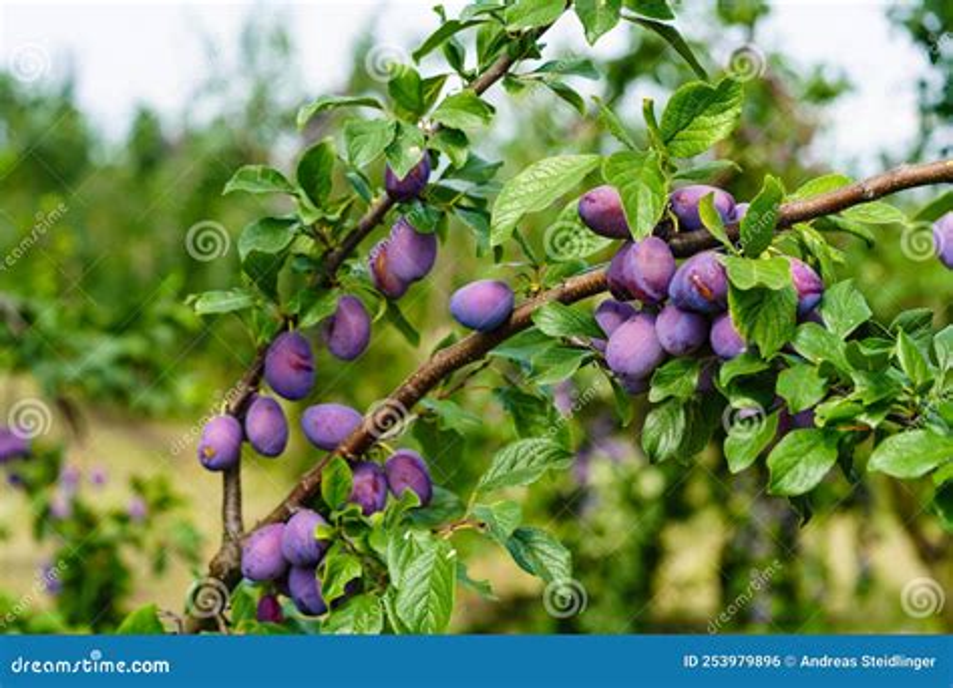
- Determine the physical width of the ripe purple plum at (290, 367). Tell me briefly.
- I'd put it at 3.1 centimeters.
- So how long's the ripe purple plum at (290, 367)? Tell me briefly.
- Somewhere around 4.4 centimeters.
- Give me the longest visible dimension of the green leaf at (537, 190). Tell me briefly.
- 7.3 centimeters, roughly.
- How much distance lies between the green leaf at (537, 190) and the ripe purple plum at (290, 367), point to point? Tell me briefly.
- My estimate is 25.0 centimeters.
